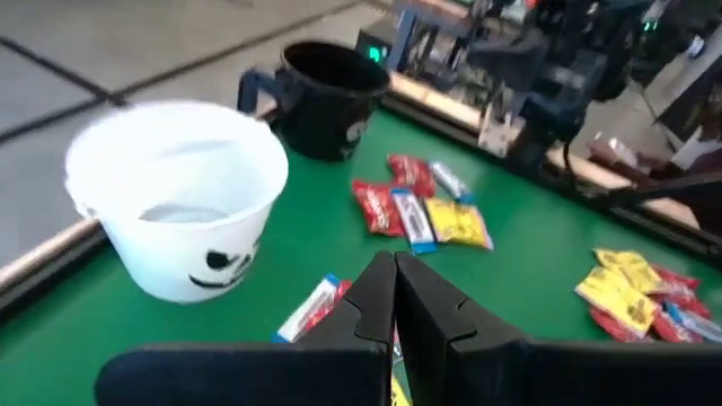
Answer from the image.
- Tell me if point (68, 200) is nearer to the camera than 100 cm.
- no
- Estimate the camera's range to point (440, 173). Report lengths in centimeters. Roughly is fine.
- Estimated at 55 cm.
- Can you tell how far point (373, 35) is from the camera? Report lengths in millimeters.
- It's 2045 mm away.
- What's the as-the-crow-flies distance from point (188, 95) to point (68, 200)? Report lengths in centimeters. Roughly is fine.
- Best guess: 92 cm.
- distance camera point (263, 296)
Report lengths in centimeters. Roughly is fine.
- 34 cm, roughly.
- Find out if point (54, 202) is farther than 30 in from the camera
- yes
